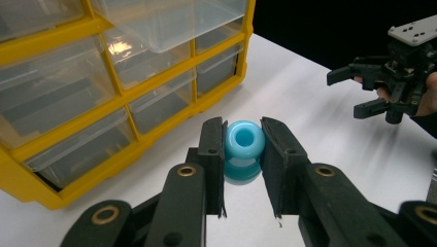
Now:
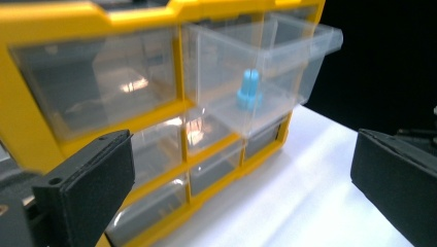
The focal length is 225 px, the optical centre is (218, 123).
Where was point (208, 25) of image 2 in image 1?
out of view
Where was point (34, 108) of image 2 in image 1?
out of view
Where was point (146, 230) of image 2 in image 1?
[92, 169]
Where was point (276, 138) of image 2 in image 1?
[235, 73]
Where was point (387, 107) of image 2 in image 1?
[360, 43]
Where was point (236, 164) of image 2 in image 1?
[189, 100]
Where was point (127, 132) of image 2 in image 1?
on the gripper
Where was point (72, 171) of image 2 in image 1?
on the gripper
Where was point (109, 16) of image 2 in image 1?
out of view
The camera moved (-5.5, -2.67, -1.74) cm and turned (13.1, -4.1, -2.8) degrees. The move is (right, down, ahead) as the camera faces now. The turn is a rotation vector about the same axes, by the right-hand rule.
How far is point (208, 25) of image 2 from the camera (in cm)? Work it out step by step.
Same point in image 1: out of view, so can't triangulate
Depth ≈ 22.1 cm
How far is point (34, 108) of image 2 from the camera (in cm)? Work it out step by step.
Same point in image 1: out of view, so can't triangulate
Depth ≈ 14.8 cm
